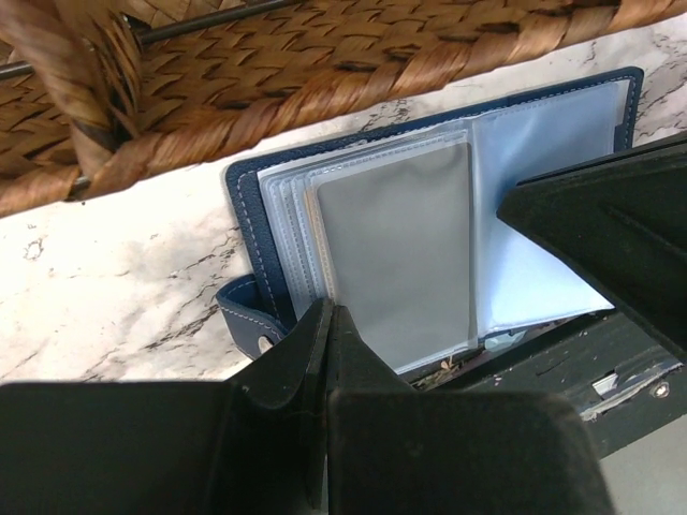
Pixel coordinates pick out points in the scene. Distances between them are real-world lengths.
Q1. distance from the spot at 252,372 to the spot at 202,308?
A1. 74 millimetres

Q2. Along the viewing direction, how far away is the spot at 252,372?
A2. 85 millimetres

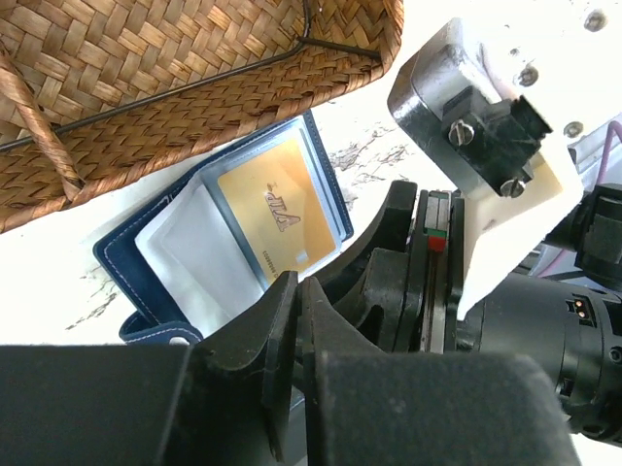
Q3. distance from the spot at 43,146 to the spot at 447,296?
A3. 129 millimetres

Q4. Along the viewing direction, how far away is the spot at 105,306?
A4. 211 millimetres

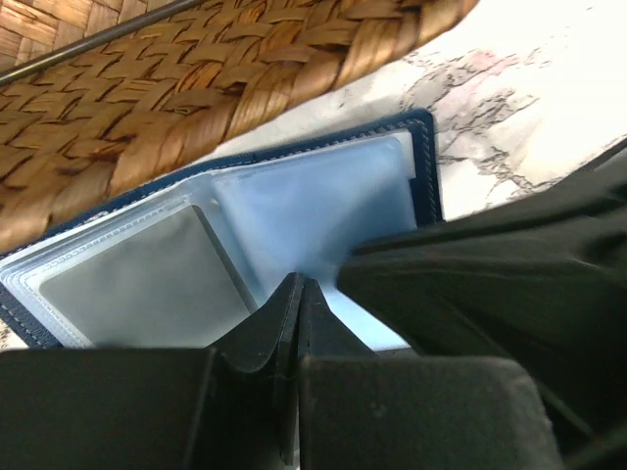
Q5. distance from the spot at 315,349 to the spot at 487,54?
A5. 143 millimetres

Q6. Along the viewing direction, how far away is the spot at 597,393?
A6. 84 millimetres

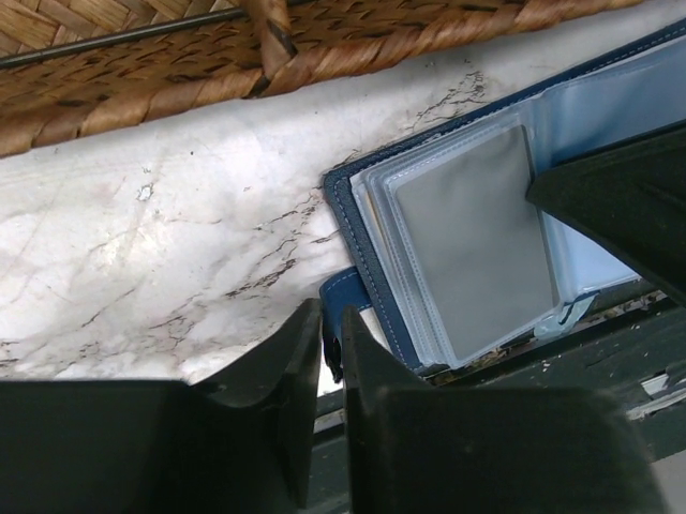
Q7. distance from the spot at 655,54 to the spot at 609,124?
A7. 28 millimetres

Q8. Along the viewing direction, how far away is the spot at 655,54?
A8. 149 millimetres

